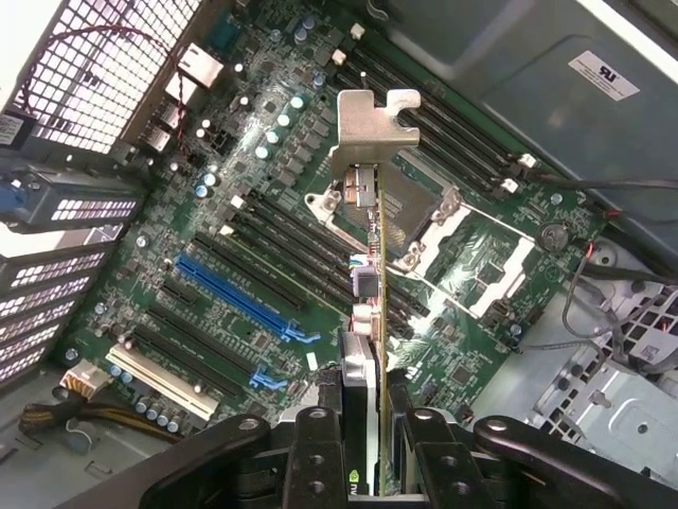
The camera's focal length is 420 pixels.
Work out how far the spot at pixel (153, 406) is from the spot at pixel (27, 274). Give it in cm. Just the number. 14.3
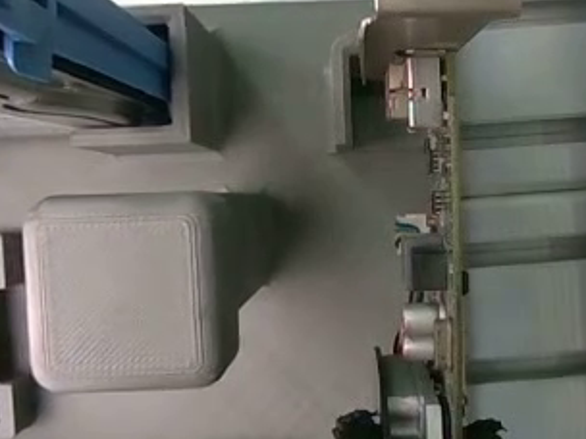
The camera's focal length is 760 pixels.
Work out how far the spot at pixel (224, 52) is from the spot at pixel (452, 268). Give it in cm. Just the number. 13.1
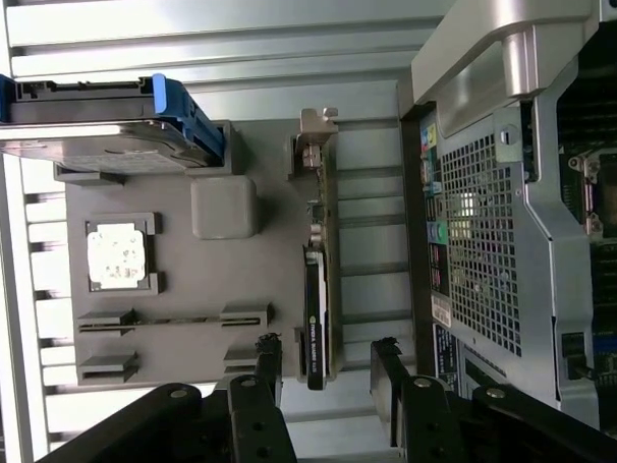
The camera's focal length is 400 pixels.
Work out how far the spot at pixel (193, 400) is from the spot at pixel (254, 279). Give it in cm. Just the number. 22.9
